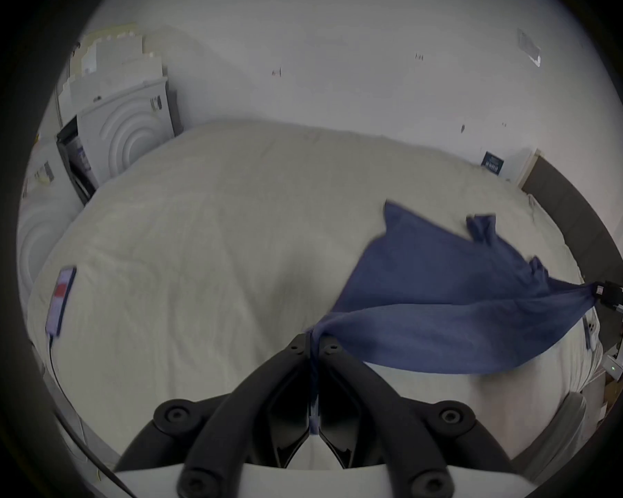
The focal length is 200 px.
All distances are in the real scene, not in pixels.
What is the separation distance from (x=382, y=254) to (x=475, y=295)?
18.5cm

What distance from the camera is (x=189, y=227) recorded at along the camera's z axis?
306mm

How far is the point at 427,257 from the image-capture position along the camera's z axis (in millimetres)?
295

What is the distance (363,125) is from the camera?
32.77 inches

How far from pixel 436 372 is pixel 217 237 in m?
0.375

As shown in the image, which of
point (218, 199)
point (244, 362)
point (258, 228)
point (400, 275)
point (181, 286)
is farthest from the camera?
point (218, 199)

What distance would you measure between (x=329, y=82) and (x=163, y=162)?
0.785 metres

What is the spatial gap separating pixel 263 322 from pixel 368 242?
0.671 ft

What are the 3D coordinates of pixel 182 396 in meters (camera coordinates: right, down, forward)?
(-0.146, 0.165, 0.146)

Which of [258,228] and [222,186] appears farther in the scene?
[222,186]

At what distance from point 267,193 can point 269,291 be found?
215 millimetres

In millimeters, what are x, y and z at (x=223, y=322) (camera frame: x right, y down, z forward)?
(-108, 90, 213)

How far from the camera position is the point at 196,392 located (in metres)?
0.153

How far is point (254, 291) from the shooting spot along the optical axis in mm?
244

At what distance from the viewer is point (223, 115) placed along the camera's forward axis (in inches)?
33.73

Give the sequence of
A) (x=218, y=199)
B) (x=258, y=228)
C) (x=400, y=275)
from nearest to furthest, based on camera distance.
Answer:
(x=400, y=275)
(x=258, y=228)
(x=218, y=199)

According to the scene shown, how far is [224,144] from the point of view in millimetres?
562

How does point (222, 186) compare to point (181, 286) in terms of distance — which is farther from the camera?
point (222, 186)

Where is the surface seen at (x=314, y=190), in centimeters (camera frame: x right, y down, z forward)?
(0.6, -12.2, 39.9)

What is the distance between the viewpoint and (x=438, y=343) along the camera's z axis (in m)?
0.194

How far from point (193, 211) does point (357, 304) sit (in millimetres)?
334

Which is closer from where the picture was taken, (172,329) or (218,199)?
(172,329)

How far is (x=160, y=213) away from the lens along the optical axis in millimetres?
326
